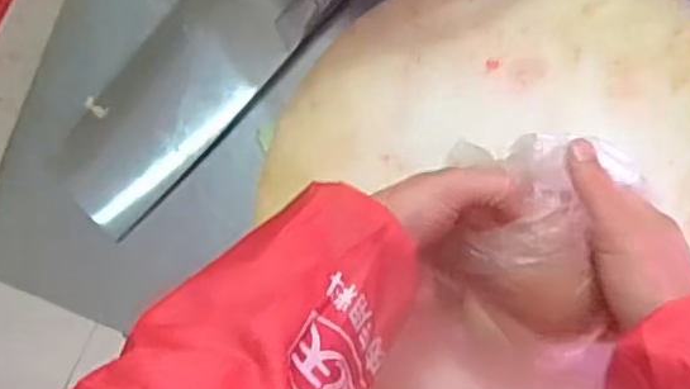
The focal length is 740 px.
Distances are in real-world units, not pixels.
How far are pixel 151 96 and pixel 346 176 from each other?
0.605ft

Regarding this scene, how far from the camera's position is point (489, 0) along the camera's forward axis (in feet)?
1.85

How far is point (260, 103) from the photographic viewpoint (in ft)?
2.04

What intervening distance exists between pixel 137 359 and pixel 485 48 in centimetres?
34.9

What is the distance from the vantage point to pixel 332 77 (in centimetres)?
57.6

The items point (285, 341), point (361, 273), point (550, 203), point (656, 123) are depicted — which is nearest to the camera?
point (285, 341)

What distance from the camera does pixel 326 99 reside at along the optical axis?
575 millimetres

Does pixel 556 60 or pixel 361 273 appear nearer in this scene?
pixel 361 273

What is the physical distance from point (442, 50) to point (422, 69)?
21mm

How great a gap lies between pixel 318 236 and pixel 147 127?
0.30m

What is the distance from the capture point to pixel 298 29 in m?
0.60

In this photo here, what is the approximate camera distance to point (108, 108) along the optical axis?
0.65 m

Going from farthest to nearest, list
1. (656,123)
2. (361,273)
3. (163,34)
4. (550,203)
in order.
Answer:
1. (163,34)
2. (656,123)
3. (550,203)
4. (361,273)

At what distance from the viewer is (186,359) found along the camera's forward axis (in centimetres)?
33.9

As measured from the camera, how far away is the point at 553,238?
42.5 centimetres

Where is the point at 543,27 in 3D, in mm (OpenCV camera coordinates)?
(148, -124, 551)

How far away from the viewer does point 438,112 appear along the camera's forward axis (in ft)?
1.84

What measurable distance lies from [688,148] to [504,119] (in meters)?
0.14

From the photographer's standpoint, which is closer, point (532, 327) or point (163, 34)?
point (532, 327)

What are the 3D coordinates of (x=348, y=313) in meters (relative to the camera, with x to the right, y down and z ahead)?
(0.002, 0.061, 0.379)

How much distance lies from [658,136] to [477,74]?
14.1cm

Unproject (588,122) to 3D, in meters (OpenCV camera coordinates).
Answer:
(0.179, -0.054, 0.538)

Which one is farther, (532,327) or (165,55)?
(165,55)
